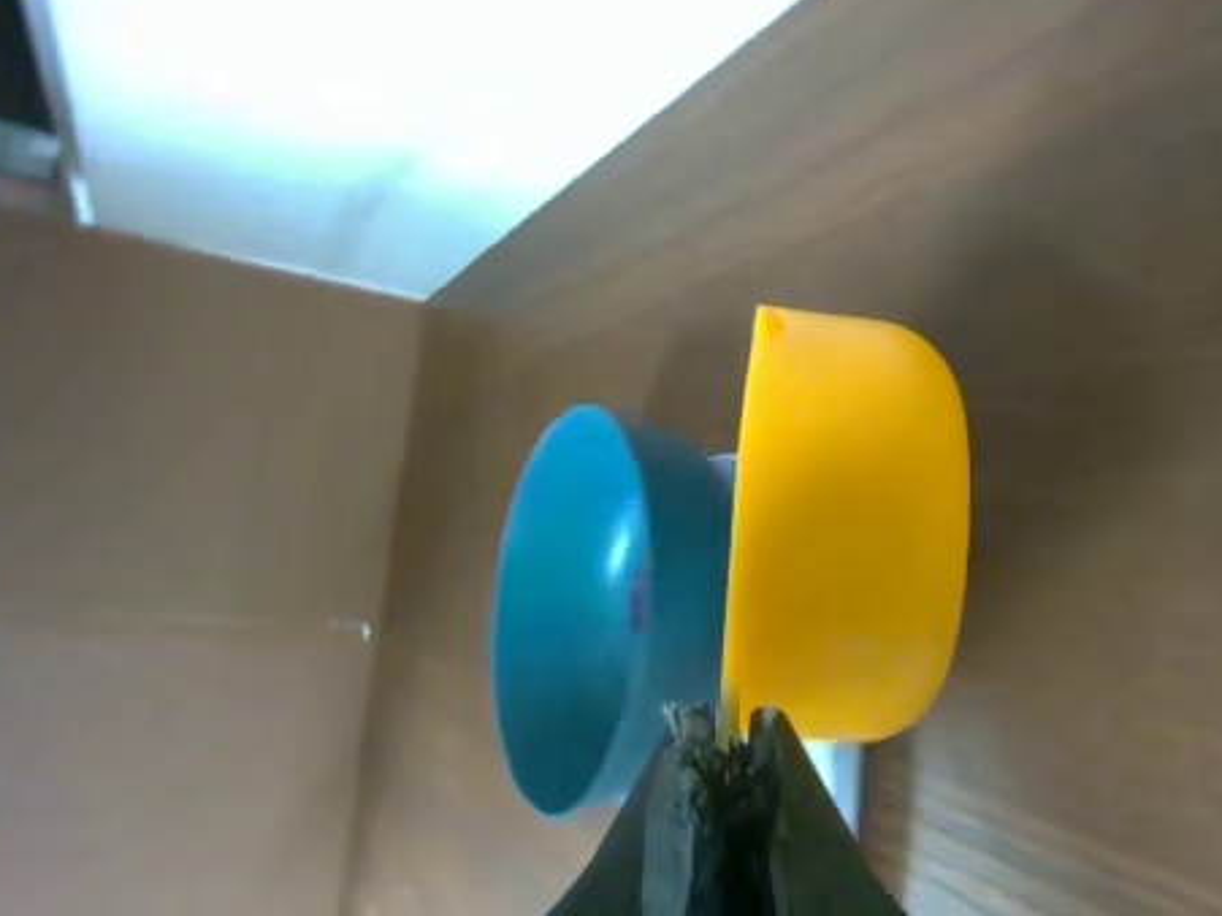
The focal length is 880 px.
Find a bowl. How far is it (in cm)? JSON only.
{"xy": [608, 621], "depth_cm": 44.6}
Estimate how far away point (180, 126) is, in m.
0.72
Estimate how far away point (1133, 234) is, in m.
0.29
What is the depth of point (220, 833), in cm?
95.8
